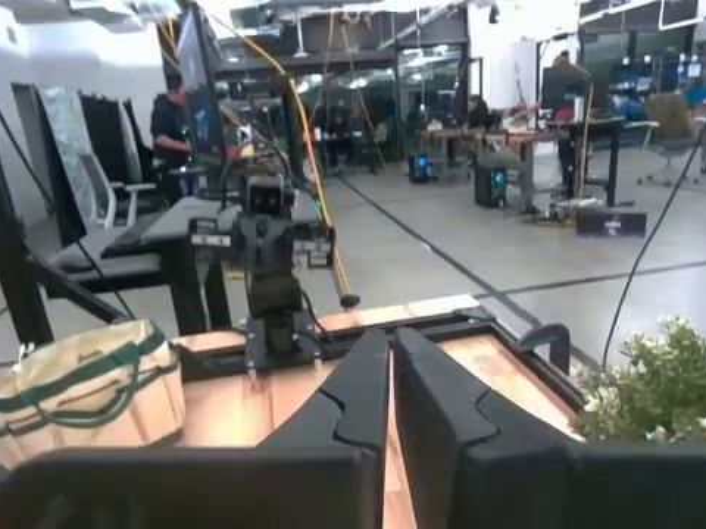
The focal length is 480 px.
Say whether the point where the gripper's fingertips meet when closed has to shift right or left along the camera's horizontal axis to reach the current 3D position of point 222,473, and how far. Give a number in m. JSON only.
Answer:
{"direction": "left", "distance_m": 0.018}

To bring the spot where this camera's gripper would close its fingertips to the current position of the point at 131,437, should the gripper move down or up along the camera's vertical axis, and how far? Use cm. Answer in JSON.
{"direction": "down", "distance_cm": 18.6}

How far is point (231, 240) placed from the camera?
59.3 centimetres

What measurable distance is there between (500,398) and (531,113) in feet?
19.813

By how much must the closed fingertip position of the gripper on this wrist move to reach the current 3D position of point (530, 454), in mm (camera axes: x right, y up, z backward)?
(11, -2, 57)

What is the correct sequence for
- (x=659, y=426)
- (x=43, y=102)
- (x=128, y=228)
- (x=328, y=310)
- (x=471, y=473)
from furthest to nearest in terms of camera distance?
(x=43, y=102) → (x=328, y=310) → (x=128, y=228) → (x=659, y=426) → (x=471, y=473)

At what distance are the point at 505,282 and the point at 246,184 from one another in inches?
120.39

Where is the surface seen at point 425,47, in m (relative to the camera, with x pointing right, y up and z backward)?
(0.971, 2.900, -6.396)

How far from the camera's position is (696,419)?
31.2cm

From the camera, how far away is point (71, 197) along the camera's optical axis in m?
4.262

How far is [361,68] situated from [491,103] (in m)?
1.818

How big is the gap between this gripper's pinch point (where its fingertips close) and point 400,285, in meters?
3.437

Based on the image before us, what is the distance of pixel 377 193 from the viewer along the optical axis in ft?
22.176

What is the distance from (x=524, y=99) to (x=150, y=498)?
680.2 centimetres

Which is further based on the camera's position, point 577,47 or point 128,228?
point 577,47

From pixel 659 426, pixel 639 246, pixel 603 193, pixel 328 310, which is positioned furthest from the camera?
pixel 603 193

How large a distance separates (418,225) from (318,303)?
2.169m

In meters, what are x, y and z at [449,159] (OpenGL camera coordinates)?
(1.402, 1.533, -6.995)

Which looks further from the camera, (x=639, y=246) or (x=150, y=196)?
(x=150, y=196)

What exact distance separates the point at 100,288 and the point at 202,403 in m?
0.639

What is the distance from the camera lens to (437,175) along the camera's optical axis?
7.014 metres

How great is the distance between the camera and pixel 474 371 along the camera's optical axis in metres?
0.733

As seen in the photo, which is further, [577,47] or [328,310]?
[577,47]

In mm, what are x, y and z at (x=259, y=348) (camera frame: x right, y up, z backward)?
(-156, -141, -792)

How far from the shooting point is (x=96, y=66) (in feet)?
17.583

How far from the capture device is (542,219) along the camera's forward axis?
4.950 m

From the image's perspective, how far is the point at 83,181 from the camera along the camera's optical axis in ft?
13.719
